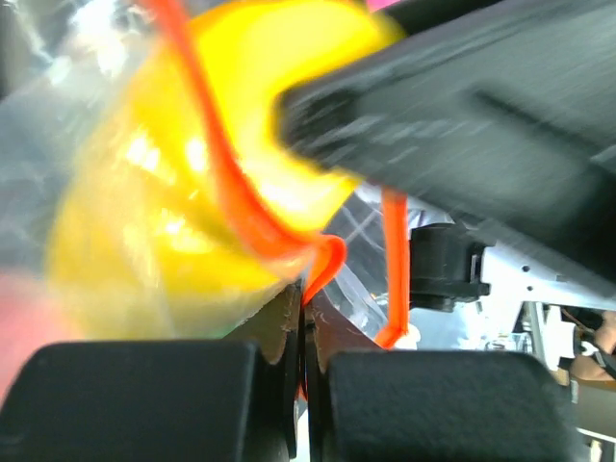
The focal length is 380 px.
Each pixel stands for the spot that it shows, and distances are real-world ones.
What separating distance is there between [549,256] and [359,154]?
0.154ft

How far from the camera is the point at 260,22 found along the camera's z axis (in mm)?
77

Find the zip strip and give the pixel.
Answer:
(321,265)

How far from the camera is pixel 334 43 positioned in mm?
81

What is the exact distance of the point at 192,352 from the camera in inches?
1.35

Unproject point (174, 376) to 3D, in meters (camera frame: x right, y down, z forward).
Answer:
(-0.012, 0.012, 0.033)

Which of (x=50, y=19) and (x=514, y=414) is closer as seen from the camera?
(x=514, y=414)

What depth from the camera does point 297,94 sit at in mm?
72

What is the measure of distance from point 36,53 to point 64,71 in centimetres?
1.8

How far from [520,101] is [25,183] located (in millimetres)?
271

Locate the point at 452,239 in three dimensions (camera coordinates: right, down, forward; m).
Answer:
(0.143, 0.005, 0.373)

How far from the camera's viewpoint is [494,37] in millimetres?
61

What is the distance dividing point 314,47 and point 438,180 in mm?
39

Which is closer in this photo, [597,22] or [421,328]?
[597,22]

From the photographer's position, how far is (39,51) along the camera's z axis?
22.9 cm

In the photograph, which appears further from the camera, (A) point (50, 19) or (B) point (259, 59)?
(A) point (50, 19)

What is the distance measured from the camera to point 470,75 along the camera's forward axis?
0.214 feet

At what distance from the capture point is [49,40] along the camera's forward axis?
0.764 feet
